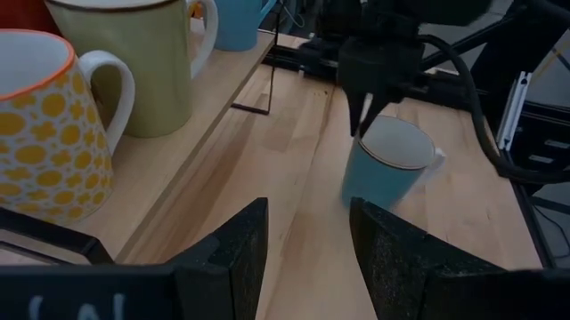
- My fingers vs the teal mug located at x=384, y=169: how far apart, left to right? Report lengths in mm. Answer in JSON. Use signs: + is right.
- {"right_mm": 99}
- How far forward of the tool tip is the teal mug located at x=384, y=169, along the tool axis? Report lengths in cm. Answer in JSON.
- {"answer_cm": 20.8}
